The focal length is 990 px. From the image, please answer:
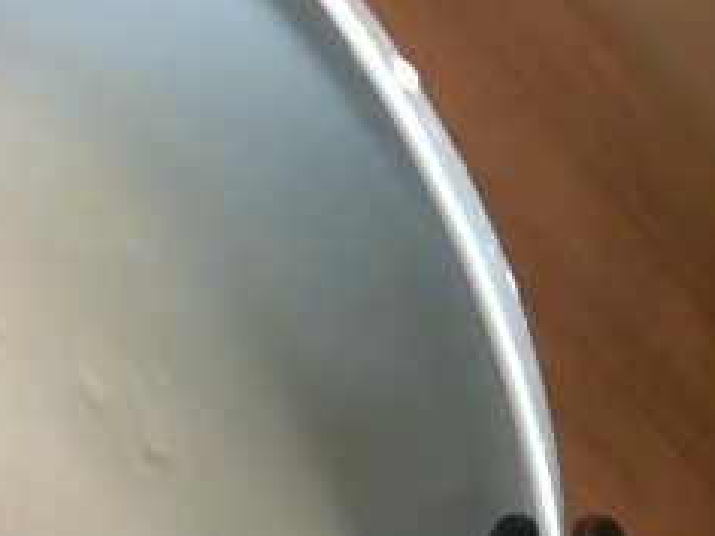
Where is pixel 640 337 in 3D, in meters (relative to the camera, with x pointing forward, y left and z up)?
(0.564, -0.167, -0.041)

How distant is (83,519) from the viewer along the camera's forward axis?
0.132 m

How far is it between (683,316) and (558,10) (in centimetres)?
21.3

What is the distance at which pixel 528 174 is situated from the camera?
536mm

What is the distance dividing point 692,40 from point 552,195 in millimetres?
185

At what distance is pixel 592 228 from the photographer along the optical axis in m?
0.563

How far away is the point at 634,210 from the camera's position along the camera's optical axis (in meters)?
0.602

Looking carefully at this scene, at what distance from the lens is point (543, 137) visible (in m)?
0.556

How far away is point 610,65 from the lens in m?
0.639

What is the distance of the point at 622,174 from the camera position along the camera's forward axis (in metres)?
0.608

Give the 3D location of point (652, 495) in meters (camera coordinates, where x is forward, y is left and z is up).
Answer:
(0.523, -0.161, -0.124)

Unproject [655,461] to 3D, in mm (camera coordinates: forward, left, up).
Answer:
(536, -167, -109)

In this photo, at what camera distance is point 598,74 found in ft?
2.049

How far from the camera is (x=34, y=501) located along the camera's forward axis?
13.4cm
